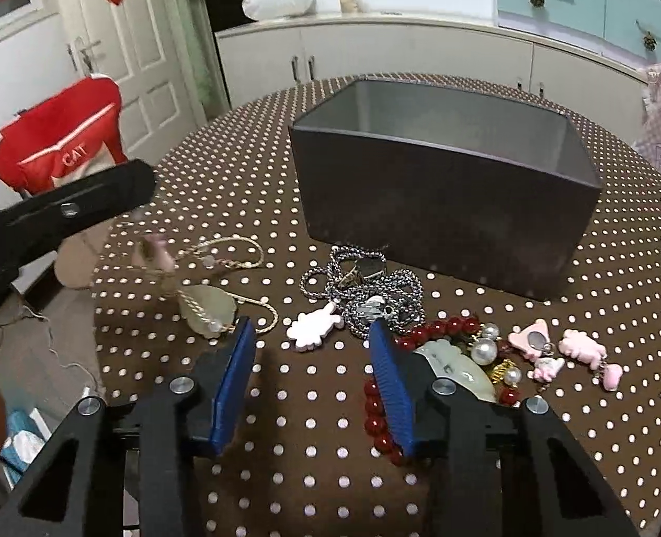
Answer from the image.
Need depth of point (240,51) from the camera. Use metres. 0.991 m
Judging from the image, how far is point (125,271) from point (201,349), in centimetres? 8.6 cm
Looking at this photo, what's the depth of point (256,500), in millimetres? 92 mm
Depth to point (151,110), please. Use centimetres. 159.6 cm
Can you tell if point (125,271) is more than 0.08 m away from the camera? yes
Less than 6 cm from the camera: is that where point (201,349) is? no
